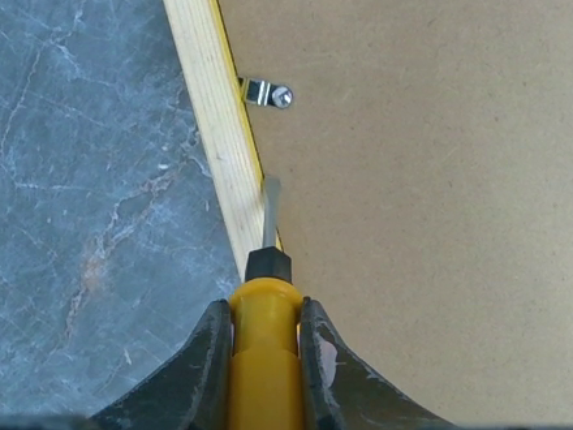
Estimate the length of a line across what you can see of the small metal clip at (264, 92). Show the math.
Actual span ≈ 1.7 cm
Edges: (242, 88), (291, 98)
Span in the image = √((291 − 242)² + (98 − 88)²) = 50 px
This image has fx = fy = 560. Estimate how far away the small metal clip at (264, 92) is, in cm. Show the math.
Distance from the camera = focal length × actual span ÷ span in the image = 560 × 1.7 ÷ 50 = 19.0 cm
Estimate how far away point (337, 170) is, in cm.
19.3
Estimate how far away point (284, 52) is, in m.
0.187
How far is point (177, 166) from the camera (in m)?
0.209
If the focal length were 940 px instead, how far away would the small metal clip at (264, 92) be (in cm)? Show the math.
Distance from the camera = focal length × actual span ÷ span in the image = 940 × 1.7 ÷ 50 = 32.0 cm
